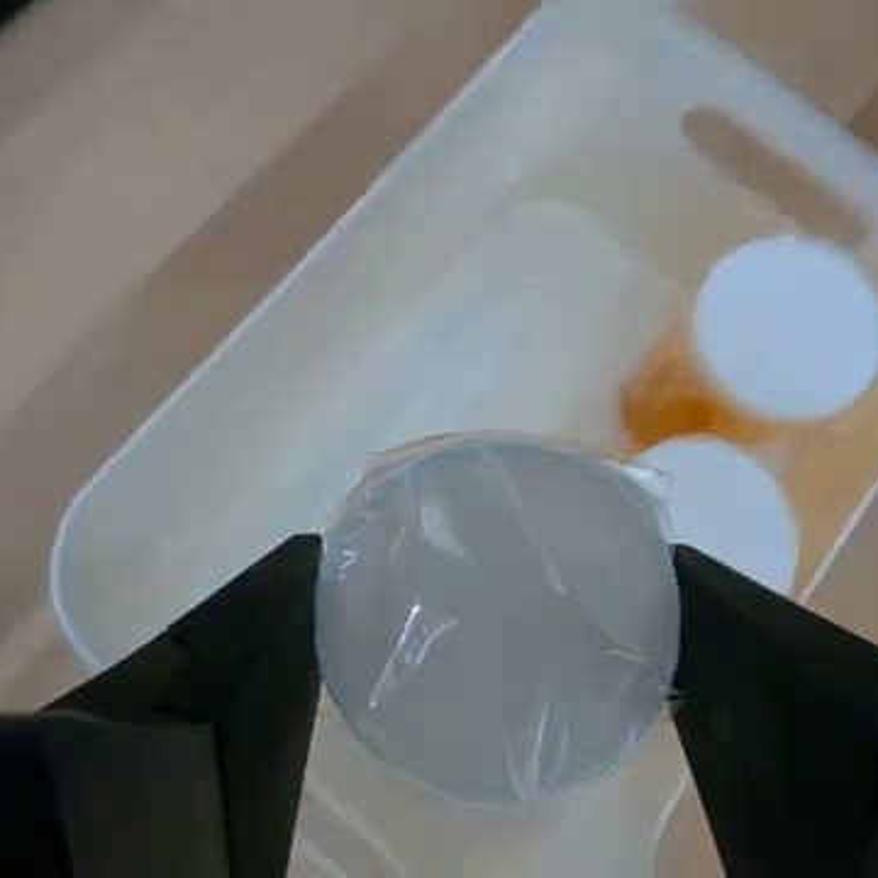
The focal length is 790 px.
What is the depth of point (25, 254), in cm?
24.9
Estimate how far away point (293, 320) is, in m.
0.17
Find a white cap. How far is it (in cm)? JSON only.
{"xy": [791, 308], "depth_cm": 18.3}
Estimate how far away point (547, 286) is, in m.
0.26
